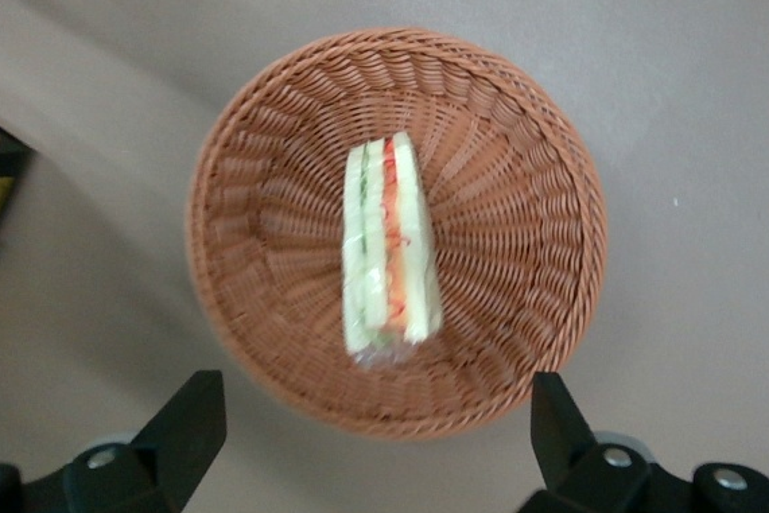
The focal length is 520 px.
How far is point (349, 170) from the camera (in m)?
0.36
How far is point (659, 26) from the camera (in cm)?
36.7
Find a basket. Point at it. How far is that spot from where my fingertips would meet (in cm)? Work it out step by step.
Where the fingertips would meet: at (382, 378), depth ≈ 16.3 cm
Basket: at (512, 185), depth ≈ 38.7 cm
Ahead = object depth - fingertip depth = 38.7 - 16.3 = 22.4 cm
Right of the fingertips ≈ 8.0 cm
Down from the fingertips ≈ -7.2 cm
Total distance = √(ahead² + right² + down²) = √(22.4² + 8.0² + (-7.2)²) = 24.9 cm
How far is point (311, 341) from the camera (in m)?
0.42
